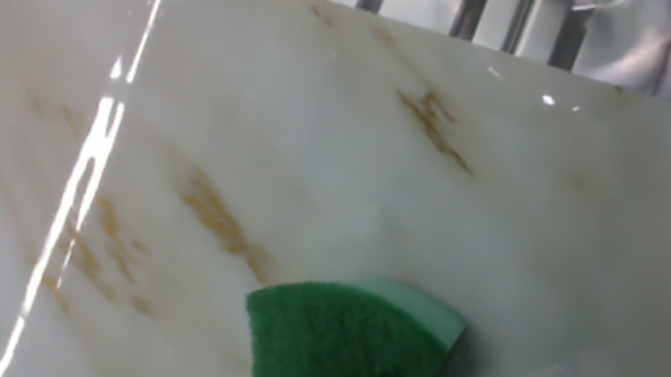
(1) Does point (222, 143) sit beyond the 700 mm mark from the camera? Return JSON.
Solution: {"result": false}
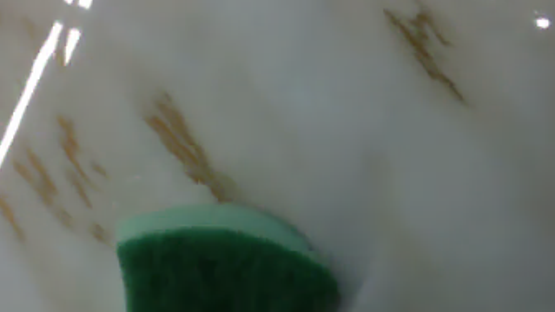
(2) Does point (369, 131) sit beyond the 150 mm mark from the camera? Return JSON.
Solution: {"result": true}
